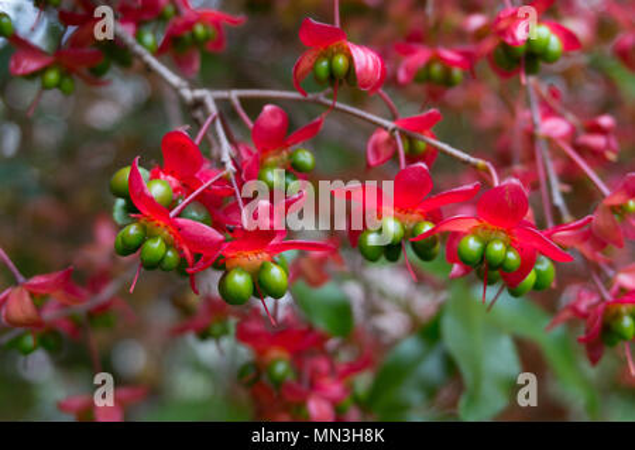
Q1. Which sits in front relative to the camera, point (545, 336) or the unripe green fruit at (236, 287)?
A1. the unripe green fruit at (236, 287)

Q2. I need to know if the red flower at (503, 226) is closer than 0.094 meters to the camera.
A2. no

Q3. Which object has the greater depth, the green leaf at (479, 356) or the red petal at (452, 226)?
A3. the green leaf

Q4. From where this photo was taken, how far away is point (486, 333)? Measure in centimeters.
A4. about 29.8 centimeters

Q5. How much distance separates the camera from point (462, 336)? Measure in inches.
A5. about 11.5 inches

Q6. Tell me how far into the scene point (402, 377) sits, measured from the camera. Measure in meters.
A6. about 0.295 meters

